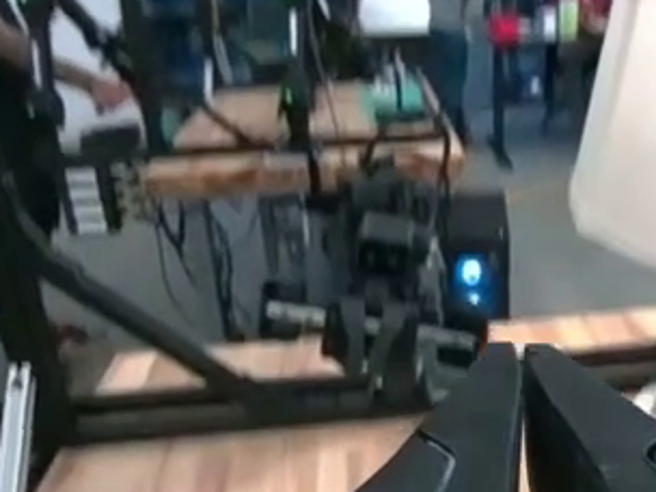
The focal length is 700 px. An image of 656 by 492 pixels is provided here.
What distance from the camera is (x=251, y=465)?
0.733m

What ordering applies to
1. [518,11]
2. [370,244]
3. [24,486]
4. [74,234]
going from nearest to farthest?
1. [370,244]
2. [24,486]
3. [74,234]
4. [518,11]

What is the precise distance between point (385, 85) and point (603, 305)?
125.4cm

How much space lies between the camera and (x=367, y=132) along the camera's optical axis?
1.769 m

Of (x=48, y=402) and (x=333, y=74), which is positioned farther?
(x=333, y=74)

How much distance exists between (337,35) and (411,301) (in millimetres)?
1596

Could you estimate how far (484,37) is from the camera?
175.72 inches

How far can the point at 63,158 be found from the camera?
1.906 metres

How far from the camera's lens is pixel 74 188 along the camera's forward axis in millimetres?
1920

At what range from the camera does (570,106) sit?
455.1cm

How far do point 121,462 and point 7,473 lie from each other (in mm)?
100

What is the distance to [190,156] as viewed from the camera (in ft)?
6.224

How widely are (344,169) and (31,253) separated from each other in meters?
1.035

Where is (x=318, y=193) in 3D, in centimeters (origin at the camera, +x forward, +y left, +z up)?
(175.0, 1.6, 12.8)

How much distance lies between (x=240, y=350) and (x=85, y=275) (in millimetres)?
245

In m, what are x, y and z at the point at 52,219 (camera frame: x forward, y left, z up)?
(1.961, 0.686, 0.067)

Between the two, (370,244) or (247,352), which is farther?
(247,352)

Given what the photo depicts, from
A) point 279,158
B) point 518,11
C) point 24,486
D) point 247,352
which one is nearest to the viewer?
point 24,486

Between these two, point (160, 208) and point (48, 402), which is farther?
point (160, 208)

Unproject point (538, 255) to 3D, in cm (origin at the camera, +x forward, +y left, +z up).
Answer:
(304.1, -94.0, -4.2)

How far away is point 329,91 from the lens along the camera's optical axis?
2067 millimetres

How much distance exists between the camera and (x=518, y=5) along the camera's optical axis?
4.377 metres

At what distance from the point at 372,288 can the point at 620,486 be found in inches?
20.28
